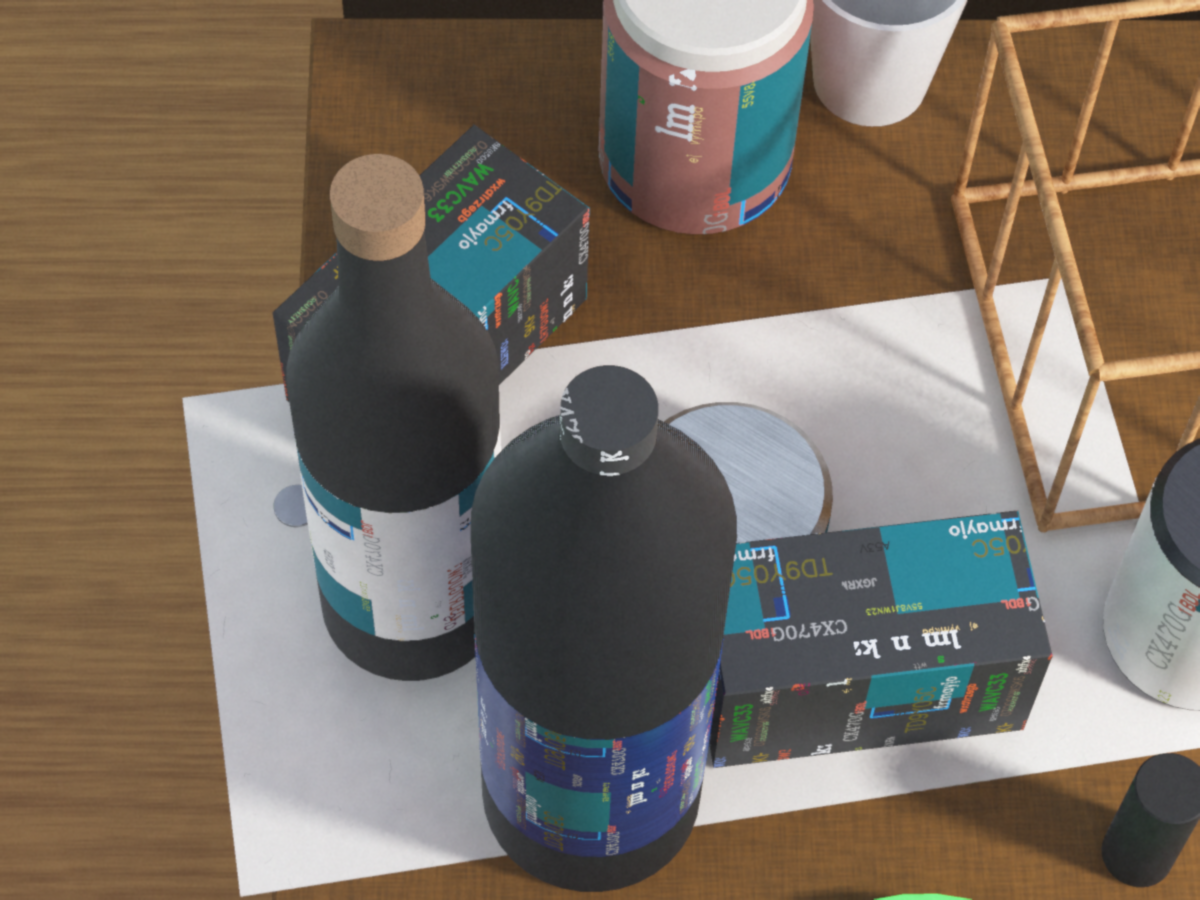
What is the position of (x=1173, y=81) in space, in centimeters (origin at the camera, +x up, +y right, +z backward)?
(17.1, 26.6, -130.2)

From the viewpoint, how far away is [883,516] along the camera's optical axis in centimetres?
118.9

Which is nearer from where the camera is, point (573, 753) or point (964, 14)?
point (573, 753)

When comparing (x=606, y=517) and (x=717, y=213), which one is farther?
(x=717, y=213)

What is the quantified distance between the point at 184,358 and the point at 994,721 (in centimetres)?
110.2

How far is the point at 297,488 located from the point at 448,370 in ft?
0.763

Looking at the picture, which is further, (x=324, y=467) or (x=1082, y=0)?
(x=1082, y=0)

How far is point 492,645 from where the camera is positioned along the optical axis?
0.950 m

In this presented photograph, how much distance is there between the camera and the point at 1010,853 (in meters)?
1.119

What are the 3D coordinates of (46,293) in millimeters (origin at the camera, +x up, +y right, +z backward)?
(119, -421, -2135)

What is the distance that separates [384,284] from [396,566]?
16.4 centimetres

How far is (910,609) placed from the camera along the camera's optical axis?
1.087m

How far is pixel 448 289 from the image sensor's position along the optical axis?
3.779 ft

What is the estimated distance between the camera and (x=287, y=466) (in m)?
1.195

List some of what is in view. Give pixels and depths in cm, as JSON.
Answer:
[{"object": "cylinder", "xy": [1153, 820], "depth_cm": 105.5}, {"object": "bottle", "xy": [598, 634], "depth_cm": 90.0}]

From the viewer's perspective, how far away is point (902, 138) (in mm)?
1284

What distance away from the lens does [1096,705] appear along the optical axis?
3.772 feet

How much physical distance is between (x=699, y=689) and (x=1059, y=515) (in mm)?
267
